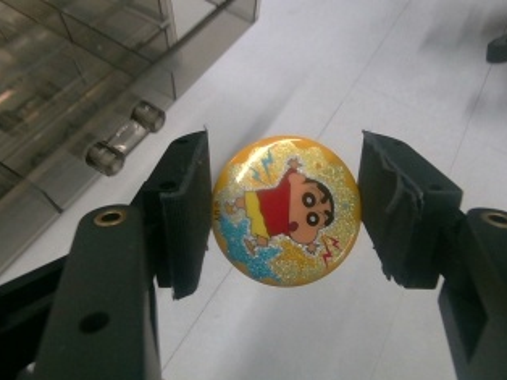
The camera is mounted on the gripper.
Operator: need width of the round yellow cartoon badge seen at (286,211)
Robot: about 38 millimetres
Operator: Give the depth of the round yellow cartoon badge seen at (286,211) relative to the camera.
Robot: about 90 millimetres
